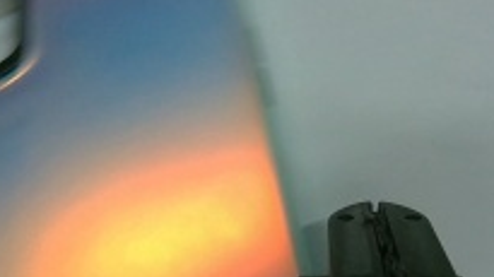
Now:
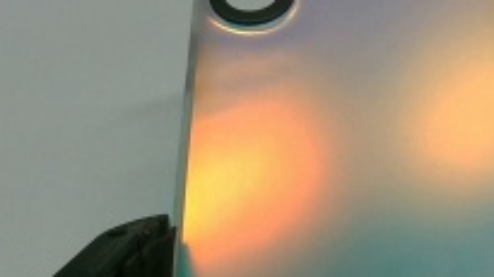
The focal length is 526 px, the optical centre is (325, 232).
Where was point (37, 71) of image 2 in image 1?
out of view
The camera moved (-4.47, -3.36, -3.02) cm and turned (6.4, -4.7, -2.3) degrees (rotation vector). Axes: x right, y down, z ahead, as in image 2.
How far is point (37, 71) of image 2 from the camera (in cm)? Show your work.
Same point in image 1: out of view, so can't triangulate
Depth by eye ≈ 21.9 cm
